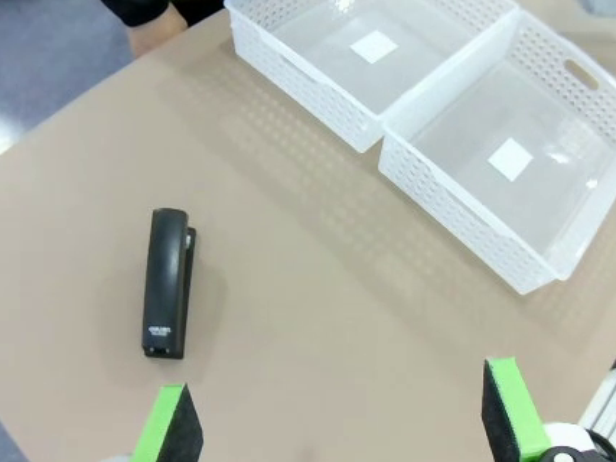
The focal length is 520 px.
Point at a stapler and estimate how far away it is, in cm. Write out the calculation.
Position in the image: (165, 282)
Opposite edges: (160, 357), (175, 210)
Apparent size = sqrt((175 - 160)^2 + (357 - 210)^2) = 148 px
Real size ≈ 11.7 cm
Depth = focal length * real size / apparent size = 520 * 11.7 / 148 = 41.1 cm
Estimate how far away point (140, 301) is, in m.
0.438
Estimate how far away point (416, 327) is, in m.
0.454
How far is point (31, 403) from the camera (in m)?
0.388
